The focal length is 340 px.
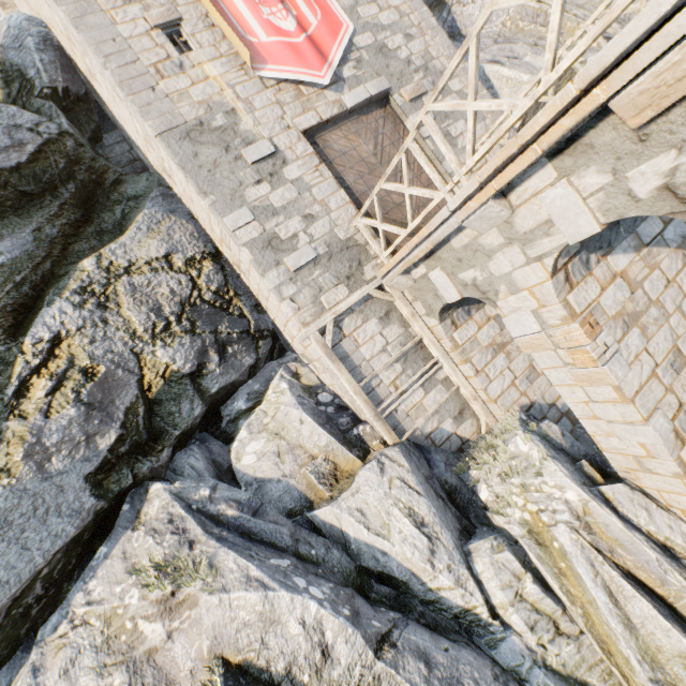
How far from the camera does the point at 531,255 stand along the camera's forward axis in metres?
5.00

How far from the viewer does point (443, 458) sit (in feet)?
25.8

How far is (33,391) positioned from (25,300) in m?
2.10

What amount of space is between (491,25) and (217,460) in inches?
666

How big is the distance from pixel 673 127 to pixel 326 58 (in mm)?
8574

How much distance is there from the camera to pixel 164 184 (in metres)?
9.21

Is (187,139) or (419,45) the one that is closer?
(187,139)

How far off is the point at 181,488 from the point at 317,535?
2763 millimetres

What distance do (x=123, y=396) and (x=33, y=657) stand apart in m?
4.07

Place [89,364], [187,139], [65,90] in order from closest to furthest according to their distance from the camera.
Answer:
1. [89,364]
2. [187,139]
3. [65,90]

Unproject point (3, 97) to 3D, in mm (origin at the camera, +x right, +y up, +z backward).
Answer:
(-8484, 6152, -8578)

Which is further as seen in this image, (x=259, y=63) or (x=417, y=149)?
(x=259, y=63)

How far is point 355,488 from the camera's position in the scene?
6551mm

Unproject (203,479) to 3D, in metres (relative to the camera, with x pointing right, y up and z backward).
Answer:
(-2.87, -2.81, -7.04)

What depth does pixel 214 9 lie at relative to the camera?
7.94 metres

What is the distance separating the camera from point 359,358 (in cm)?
787

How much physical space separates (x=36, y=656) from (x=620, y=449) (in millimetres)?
9864

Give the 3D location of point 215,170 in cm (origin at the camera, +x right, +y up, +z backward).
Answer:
(-286, 387, -771)

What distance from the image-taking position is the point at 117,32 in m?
7.59

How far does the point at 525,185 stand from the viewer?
4461 mm

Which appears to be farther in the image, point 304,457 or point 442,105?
point 304,457

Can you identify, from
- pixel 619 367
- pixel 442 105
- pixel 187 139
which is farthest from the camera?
pixel 187 139

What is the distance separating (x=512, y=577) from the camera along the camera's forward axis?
5.86m
